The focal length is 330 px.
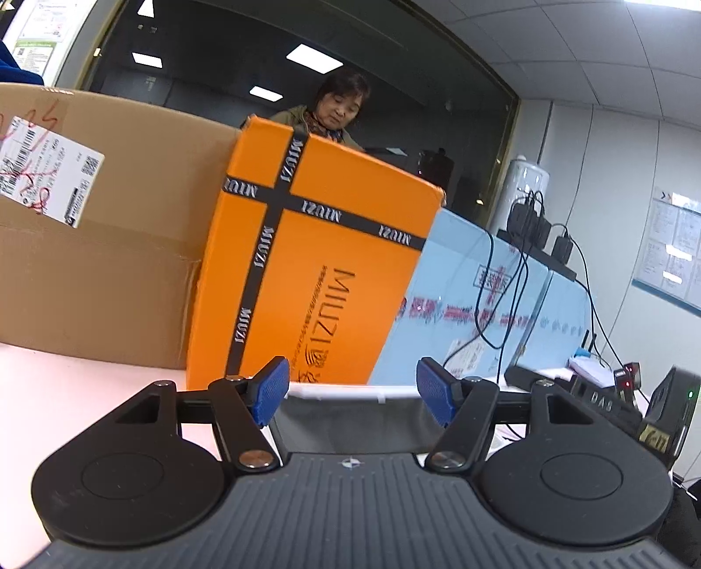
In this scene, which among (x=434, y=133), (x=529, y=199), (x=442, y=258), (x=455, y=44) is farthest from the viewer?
(x=434, y=133)

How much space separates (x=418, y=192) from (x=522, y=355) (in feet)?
2.073

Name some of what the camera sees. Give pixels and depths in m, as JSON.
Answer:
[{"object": "orange MIUZI box", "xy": [316, 271], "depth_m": 0.298}, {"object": "brown shipping carton", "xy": [97, 245], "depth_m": 0.248}]

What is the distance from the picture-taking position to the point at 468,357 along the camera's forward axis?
57.9 cm

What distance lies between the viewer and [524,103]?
2521 millimetres

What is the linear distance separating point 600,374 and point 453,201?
2.515 meters

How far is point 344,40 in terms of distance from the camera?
8.502 ft

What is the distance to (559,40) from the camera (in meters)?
1.406

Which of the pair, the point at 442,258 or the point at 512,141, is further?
the point at 512,141

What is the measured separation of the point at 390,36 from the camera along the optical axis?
2330 mm

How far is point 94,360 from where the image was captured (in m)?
0.286

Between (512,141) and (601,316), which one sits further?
(512,141)

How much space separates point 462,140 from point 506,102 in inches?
25.94

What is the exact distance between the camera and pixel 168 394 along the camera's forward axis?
8.3 centimetres

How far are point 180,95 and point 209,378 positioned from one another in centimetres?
365.6

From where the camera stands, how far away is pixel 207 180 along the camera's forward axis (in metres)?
0.285

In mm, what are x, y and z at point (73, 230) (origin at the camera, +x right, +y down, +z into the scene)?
(-267, -54, 229)

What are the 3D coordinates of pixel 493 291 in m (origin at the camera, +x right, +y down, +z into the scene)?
(0.256, 0.009, 0.550)
